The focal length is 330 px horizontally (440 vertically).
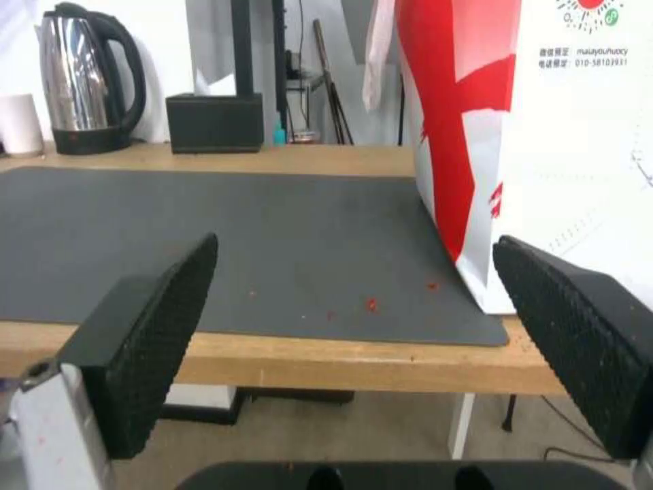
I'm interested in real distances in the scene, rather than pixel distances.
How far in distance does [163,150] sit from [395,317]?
72.8 centimetres

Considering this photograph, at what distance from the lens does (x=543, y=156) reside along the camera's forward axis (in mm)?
228

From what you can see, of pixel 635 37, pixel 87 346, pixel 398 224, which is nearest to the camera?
pixel 87 346

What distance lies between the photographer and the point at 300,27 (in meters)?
2.494

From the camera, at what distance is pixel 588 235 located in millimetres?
232

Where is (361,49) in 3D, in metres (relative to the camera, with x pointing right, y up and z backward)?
(0.183, 0.816, -1.841)

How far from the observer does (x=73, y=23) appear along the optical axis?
0.682 meters

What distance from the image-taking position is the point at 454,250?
283 millimetres

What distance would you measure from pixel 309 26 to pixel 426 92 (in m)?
2.561

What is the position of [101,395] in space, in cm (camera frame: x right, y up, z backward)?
(-4.8, -2.4, -6.8)

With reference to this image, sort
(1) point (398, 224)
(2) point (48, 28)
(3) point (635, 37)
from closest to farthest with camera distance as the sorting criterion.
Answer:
(3) point (635, 37)
(1) point (398, 224)
(2) point (48, 28)

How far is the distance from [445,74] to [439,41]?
2.1 centimetres

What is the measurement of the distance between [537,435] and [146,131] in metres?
1.540

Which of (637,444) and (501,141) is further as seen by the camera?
(501,141)

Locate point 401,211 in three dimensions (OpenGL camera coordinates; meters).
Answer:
(0.101, 0.033, -0.458)

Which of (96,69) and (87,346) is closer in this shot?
(87,346)

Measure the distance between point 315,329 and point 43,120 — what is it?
99.6 centimetres

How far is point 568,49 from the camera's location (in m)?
0.216

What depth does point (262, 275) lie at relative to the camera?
313 millimetres

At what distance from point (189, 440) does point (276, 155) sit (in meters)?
0.885

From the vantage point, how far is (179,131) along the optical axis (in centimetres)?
74.3

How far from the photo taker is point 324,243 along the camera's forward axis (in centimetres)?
37.0

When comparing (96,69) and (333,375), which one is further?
(96,69)
